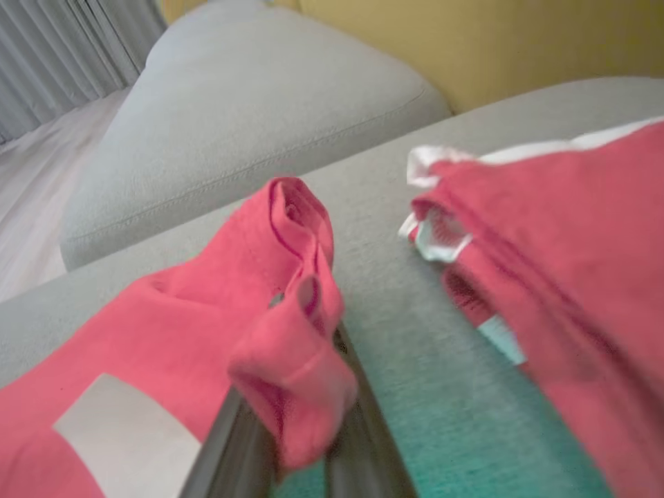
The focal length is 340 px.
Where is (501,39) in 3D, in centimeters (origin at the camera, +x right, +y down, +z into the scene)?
(17.8, -22.1, 38.9)

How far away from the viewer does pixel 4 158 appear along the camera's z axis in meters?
2.37

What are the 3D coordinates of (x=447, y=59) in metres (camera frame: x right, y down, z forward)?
(0.144, -0.238, 0.460)

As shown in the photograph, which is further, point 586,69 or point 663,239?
point 586,69

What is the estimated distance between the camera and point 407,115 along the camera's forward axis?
0.43 m

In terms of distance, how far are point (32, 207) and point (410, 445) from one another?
1963 mm

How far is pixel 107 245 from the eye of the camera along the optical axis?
39.4 cm

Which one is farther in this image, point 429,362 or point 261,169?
point 261,169

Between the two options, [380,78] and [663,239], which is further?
[380,78]

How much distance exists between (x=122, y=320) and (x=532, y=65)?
45.7 centimetres

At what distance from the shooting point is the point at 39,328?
206 mm

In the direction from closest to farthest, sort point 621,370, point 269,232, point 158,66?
point 621,370 < point 269,232 < point 158,66

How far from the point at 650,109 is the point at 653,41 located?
0.22 m

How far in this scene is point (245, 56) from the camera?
0.66 metres

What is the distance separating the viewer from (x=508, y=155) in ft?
0.50

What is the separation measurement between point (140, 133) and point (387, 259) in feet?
1.62

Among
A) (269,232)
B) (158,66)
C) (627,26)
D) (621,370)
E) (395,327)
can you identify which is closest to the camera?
(621,370)

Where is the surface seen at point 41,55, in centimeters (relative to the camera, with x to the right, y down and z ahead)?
(-239.2, -161.2, 261.5)

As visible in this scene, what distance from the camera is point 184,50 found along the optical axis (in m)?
0.95

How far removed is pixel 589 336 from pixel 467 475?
0.05 metres

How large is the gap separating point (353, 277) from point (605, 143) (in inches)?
4.72

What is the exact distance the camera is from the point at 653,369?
7.3 cm

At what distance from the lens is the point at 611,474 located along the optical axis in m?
0.08
